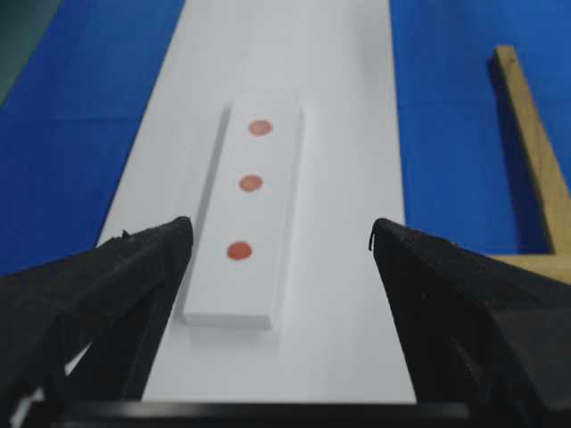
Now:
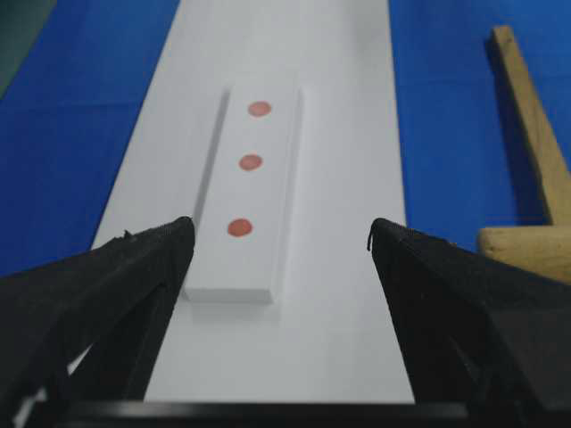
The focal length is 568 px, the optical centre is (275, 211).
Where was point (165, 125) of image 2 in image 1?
[165, 141]
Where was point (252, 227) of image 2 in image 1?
[251, 250]
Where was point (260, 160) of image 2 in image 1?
[261, 181]
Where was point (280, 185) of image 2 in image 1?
[280, 207]
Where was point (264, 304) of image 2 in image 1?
[263, 330]
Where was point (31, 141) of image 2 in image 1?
[29, 155]
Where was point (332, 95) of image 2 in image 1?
[333, 114]
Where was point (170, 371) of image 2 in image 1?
[167, 397]
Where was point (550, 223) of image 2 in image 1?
[552, 252]
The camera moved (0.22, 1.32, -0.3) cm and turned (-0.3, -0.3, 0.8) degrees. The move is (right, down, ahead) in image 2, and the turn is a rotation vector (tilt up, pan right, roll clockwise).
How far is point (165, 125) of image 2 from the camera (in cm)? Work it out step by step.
Same point in image 1: (165, 141)
Lens distortion: small
Corrected for the turn = (165, 141) rotated by (0.3, 0.3, -0.8) degrees = (167, 140)
Shift in y = 140 - 125 = 15 px
Pixels from centre = 140 - 211 = -71 px
Depth = (focal length × move down - pixels from centre × move ahead) / shift = (568 × 1.32 - (-71) × (-0.3)) / 15 = (749.76 - 21.3) / 15 = 728.46 / 15 = 48.6 cm
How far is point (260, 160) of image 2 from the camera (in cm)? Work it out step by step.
Same point in image 1: (261, 181)
Lens distortion: small
Corrected for the turn = (261, 181) rotated by (0.3, 0.3, -0.8) degrees = (264, 178)
Shift in y = 178 - 160 = 18 px
Pixels from centre = 178 - 211 = -33 px
Depth = (focal length × move down - pixels from centre × move ahead) / shift = (568 × 1.32 - (-33) × (-0.3)) / 18 = (749.76 - 9.9) / 18 = 739.86 / 18 = 41.1 cm
